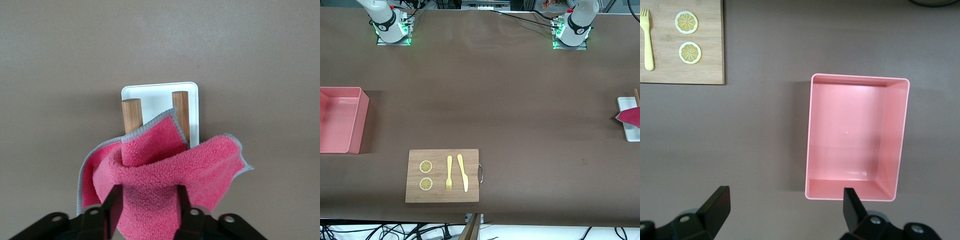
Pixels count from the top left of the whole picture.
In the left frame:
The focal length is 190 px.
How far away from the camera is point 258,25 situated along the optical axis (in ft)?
0.803

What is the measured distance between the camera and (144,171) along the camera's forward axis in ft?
0.470

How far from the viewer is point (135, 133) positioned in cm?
14.6

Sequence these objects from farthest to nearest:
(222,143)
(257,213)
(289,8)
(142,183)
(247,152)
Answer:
(257,213) > (247,152) > (289,8) > (222,143) > (142,183)

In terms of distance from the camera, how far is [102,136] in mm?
288

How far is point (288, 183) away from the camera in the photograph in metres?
0.307

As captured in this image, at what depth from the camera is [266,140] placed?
28.7 centimetres

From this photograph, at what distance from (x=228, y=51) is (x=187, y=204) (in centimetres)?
20.6

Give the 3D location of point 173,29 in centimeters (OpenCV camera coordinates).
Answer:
(1.5, -11.9, 24.7)

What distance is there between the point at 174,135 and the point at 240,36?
172mm

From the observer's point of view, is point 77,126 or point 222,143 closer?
point 222,143

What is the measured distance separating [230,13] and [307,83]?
0.471 ft

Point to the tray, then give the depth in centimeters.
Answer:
(150,95), 26.5 centimeters

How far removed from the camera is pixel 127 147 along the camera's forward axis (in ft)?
0.486

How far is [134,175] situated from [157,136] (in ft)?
0.114

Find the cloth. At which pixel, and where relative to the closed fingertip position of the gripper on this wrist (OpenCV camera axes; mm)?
(160, 175), offset (9, -23, -22)

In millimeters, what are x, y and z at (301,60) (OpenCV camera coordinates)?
(187, -82, 256)

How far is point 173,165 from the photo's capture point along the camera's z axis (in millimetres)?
146

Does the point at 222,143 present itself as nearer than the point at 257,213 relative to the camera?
Yes
